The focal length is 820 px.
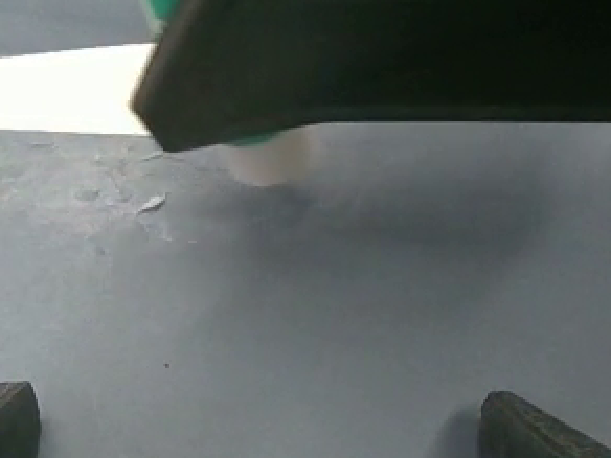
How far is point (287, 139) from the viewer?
15.2 cm

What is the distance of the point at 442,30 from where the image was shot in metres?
0.119

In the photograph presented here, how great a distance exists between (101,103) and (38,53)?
2.2 centimetres

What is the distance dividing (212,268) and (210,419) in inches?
1.25

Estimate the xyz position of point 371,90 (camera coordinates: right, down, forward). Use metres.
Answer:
(0.010, -0.020, 0.126)

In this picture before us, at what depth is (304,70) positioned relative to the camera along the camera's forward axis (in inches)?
4.89

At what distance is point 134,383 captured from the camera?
0.153 m

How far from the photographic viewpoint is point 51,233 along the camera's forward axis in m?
0.168

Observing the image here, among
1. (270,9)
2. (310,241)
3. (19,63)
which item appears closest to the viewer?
(270,9)

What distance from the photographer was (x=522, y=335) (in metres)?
0.163

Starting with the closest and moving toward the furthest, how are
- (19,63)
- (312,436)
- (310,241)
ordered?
(312,436), (310,241), (19,63)

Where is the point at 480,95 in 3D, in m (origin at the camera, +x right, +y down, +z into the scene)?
(0.025, -0.019, 0.119)

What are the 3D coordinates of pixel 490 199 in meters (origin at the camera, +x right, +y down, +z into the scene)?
(0.039, -0.006, 0.179)

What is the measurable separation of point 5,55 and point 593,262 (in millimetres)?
139

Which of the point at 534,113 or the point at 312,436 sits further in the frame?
the point at 312,436

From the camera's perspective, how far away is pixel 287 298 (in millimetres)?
164

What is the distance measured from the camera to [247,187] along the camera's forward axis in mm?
177

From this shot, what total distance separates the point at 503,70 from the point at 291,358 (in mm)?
68

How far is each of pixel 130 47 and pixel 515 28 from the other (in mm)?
106

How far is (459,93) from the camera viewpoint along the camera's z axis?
0.121 metres

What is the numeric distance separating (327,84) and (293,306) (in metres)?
0.053

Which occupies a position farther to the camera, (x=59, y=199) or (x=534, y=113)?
(x=59, y=199)

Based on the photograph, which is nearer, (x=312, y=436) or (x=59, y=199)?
(x=312, y=436)
